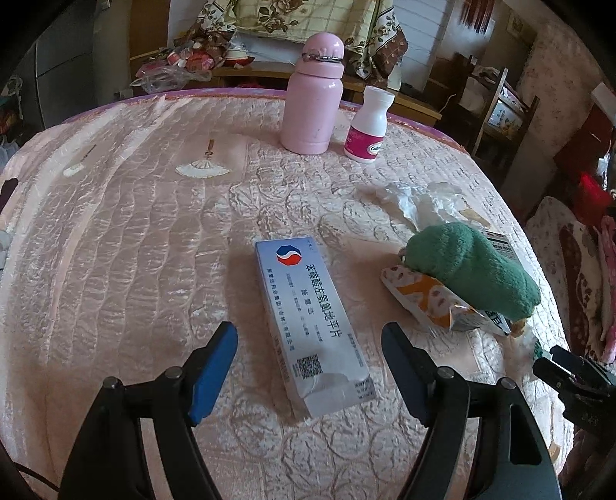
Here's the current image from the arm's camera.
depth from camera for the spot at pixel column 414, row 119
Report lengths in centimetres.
Approximately 108.4 cm.
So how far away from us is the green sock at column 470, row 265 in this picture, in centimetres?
Approximately 14.2 cm.
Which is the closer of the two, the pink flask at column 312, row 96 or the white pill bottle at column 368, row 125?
The pink flask.
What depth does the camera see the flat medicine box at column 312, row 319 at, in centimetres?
Approximately 14.3 cm.
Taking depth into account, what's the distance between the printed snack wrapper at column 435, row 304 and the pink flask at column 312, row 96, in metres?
Approximately 0.250 m.
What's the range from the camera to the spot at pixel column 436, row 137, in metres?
Approximately 0.494 m.
